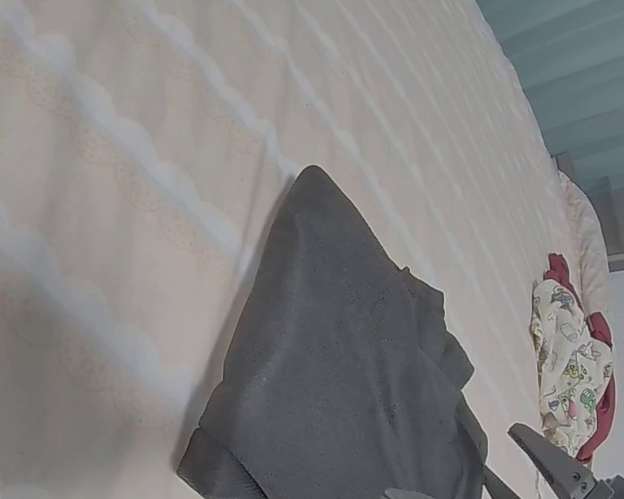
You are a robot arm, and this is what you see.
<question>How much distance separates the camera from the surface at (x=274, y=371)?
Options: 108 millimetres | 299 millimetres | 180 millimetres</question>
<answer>180 millimetres</answer>
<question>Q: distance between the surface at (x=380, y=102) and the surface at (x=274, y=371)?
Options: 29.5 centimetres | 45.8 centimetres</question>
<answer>29.5 centimetres</answer>
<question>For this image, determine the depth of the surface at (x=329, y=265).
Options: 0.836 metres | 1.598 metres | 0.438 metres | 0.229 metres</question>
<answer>0.229 metres</answer>
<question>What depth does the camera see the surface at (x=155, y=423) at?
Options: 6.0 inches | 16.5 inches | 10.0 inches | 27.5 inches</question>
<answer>6.0 inches</answer>
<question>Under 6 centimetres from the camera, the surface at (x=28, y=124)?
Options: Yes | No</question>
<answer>No</answer>
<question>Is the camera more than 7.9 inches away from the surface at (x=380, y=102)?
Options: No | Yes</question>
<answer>Yes</answer>
